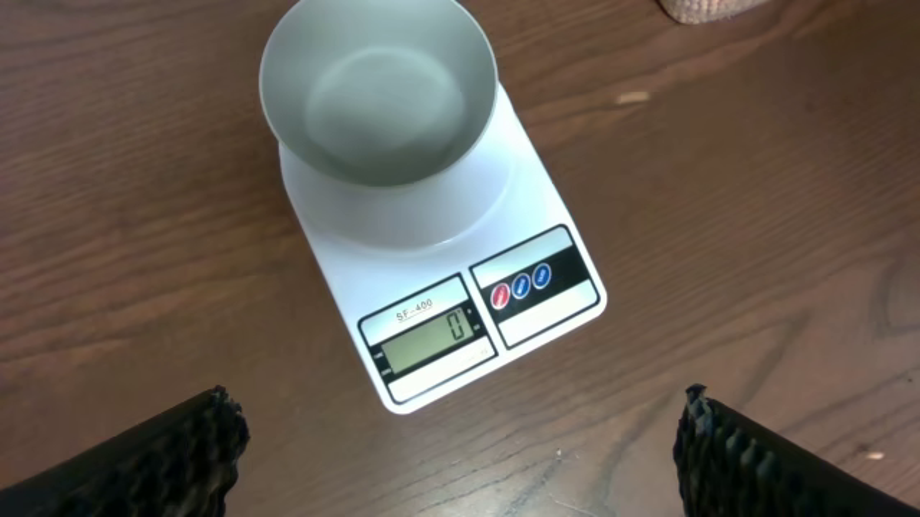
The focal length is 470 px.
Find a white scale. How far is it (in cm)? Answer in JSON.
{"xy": [454, 260], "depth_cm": 28.2}
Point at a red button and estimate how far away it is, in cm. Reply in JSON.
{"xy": [503, 292], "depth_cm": 28.5}
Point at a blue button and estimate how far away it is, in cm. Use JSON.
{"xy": [541, 272], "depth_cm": 28.9}
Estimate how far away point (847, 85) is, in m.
0.36
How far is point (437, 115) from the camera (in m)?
0.28
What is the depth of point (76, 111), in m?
0.30
